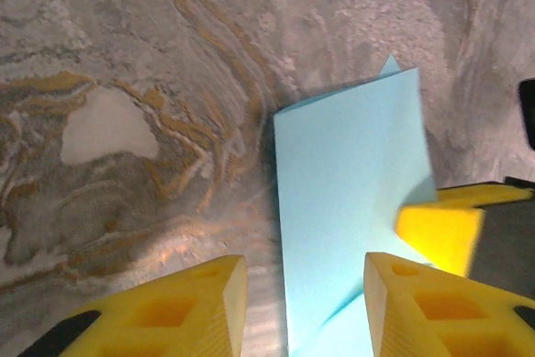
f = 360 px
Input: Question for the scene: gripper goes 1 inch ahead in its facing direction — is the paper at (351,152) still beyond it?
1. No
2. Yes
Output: 2. Yes
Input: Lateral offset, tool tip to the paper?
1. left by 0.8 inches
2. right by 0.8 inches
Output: 2. right by 0.8 inches
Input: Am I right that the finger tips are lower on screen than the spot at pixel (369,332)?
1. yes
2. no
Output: 2. no
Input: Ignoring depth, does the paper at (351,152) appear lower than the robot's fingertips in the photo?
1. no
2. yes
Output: 1. no
